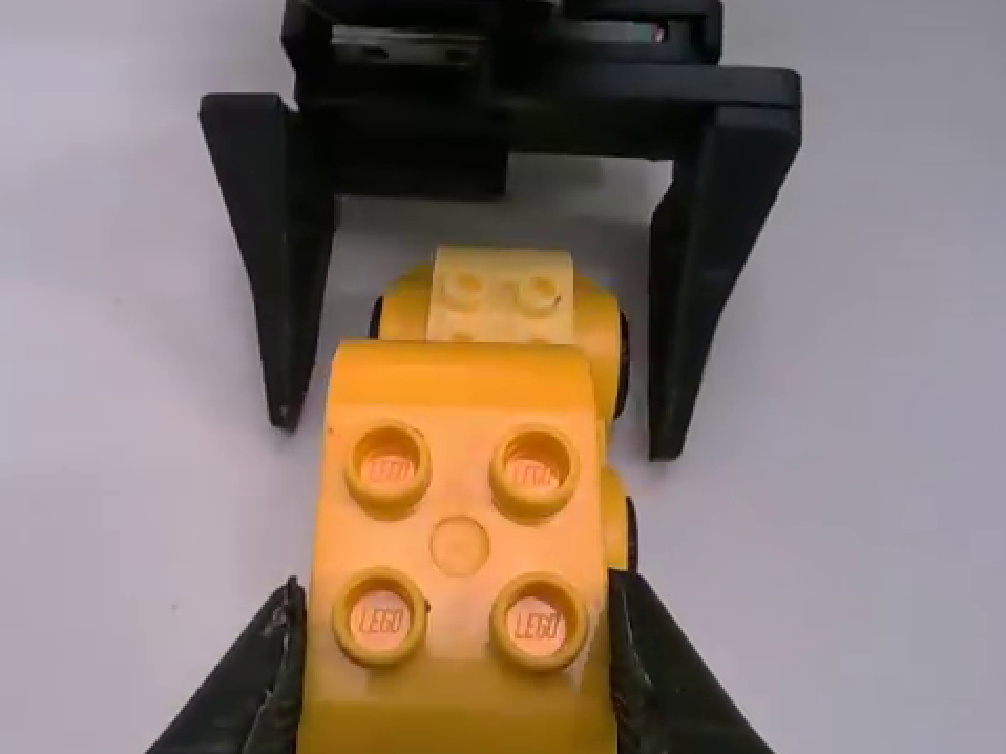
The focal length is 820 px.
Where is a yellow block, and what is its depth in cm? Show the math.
Pixel: (456, 715)
Opposite edges: (312, 585), (606, 591)
Apparent size = sqrt((606 - 312)^2 + (591 - 585)^2) = 294 px
Physical size: about 3.1 cm
Distance from the camera = focal length * physical size / apparent size = 820 * 3.1 / 294 = 8.6 cm
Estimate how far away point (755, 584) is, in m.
0.185
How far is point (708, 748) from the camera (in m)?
0.060
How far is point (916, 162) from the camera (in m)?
0.256
